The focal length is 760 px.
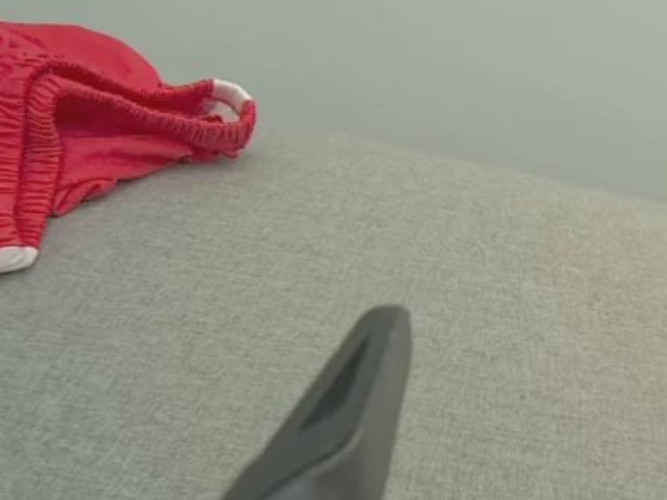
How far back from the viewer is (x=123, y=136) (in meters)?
0.395

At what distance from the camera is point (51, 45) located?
43.5 centimetres

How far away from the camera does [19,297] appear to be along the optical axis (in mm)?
324

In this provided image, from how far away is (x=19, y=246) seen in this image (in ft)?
1.078

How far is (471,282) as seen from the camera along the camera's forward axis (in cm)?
34.2

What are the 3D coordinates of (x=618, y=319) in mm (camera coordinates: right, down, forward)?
(127, 31, 323)

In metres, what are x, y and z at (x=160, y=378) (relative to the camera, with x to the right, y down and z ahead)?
(-0.059, 0.046, 0.288)

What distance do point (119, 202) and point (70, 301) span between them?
7.6 centimetres

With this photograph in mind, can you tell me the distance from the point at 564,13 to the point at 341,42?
21.5 cm

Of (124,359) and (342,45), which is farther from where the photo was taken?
(342,45)

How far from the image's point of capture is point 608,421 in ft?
0.888

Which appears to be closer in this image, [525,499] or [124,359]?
[525,499]

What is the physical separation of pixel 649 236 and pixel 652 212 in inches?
1.63

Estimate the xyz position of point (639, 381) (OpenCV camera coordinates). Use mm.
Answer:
(123, 53, 288)

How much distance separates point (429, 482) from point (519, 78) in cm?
55.9

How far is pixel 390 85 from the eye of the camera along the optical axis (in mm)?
769

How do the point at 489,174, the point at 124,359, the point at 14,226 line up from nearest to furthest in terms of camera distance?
the point at 124,359
the point at 14,226
the point at 489,174

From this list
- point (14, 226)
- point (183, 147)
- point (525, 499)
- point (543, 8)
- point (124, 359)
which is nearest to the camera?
point (525, 499)

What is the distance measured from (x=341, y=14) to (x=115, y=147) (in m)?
0.412

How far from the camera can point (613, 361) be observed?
0.298 meters

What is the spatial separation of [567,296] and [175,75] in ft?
1.900

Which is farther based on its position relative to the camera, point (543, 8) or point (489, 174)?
point (543, 8)

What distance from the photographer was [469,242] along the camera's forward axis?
0.374 meters
